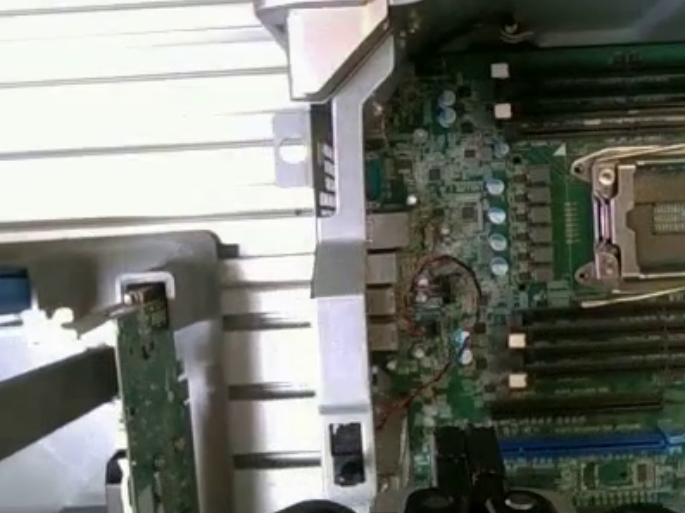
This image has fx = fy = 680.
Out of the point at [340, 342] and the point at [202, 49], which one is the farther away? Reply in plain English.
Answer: The point at [202, 49], by depth.
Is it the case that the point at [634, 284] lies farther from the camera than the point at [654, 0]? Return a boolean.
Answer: true
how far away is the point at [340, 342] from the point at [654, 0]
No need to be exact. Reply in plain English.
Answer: Looks like 202 mm.
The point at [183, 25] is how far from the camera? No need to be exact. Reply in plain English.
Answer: Its depth is about 384 mm.
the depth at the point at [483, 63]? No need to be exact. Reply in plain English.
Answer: Estimated at 345 mm.
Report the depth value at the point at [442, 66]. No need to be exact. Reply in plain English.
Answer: Around 349 mm.
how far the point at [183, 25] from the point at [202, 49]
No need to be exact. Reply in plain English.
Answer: 17 mm
